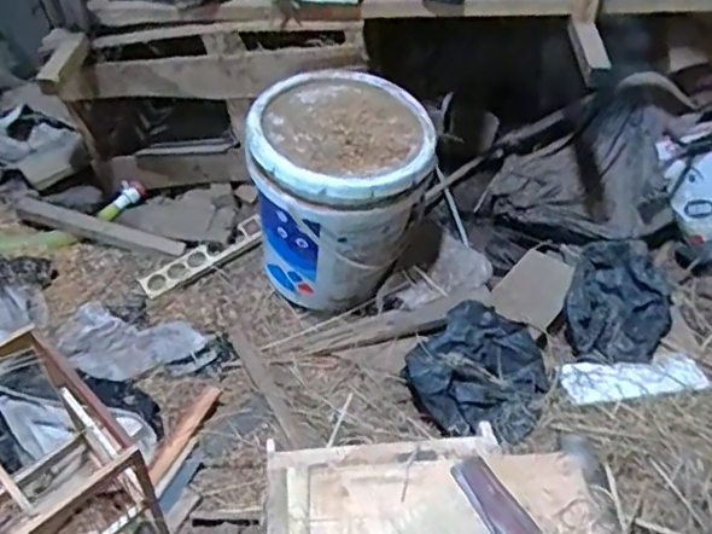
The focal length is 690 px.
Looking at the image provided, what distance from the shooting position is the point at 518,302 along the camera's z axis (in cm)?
127.3

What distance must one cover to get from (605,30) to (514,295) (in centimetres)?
89.3

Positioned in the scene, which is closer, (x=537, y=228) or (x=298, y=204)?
(x=298, y=204)

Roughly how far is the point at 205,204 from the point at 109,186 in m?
0.218

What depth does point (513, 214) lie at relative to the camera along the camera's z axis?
1392 mm

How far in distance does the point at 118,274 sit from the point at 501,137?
886 millimetres

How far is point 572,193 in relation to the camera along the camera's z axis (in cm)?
138.6

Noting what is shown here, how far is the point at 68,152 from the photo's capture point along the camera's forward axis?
155.2cm

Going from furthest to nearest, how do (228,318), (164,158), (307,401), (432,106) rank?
(432,106), (164,158), (228,318), (307,401)

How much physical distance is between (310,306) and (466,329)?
0.294 m

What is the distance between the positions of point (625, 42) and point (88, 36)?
51.80 inches

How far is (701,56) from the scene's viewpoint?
1471 millimetres

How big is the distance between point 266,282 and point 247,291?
0.041m

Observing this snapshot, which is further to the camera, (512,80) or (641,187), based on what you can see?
(512,80)

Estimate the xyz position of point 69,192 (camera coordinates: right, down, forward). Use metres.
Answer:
(-0.622, -0.161, 1.492)

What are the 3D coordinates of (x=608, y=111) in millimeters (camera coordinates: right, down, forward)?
(520, -319, 1415)

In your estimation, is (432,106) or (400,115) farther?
(432,106)

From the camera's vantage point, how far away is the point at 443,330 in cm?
115.5

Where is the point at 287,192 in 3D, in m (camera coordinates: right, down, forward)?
(-0.101, -0.110, 1.023)

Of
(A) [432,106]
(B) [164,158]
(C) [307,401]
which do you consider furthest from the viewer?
(A) [432,106]

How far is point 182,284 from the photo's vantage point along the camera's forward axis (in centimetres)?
133.5

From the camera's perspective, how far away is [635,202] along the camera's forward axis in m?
1.325

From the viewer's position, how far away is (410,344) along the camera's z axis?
3.912ft
